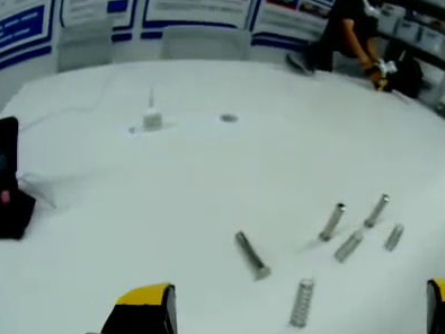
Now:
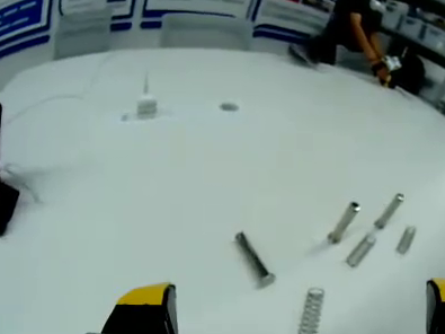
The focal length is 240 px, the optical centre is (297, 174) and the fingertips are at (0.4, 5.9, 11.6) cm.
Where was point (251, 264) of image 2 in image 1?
[249, 259]
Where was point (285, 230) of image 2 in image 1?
[280, 230]
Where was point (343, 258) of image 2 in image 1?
[331, 254]
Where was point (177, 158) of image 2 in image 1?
[182, 167]
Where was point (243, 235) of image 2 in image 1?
[243, 234]
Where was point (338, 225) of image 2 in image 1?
[328, 224]
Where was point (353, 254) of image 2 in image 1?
[341, 249]
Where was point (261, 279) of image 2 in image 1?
[258, 272]
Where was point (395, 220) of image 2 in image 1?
[383, 219]
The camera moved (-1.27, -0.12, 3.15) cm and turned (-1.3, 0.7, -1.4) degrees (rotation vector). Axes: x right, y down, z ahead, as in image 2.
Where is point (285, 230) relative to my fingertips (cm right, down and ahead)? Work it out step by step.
Match in image 1: (280, 230)
Lens distortion: small
With the camera's turn undone = (280, 230) rotated by (1.3, -0.7, 1.4) degrees = (276, 224)
Shift in x = 276 − 285 = -9 px, too small to triangulate
Depth ≈ 26.6 cm
Right of the camera = (x − centre x) × depth ÷ focal length = (285 − 297) × 26.6 ÷ 240 = -1.3 cm
Down from the camera = (y − centre y) × depth ÷ focal length = (230 − 174) × 26.6 ÷ 240 = 6.2 cm
From the fingertips = (right, down, depth) − fingertips = (-1.3, 6.2, 26.6) − (0.4, 5.9, 11.6) = (-1.7, 0.3, 15.0) cm
Between the fingers? no
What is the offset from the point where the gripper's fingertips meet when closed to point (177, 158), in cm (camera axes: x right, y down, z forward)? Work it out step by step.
Match in image 1: (182, 167)
Lens distortion: too large to triangulate
Depth ≈ 29.9 cm
Right of the camera ≈ -16.5 cm
Down from the camera ≈ -2.2 cm
From the fingertips = (right, down, depth) − fingertips = (-16.5, -2.2, 29.9) − (0.4, 5.9, 11.6) = (-16.9, -8.1, 18.3) cm
Between the fingers? no
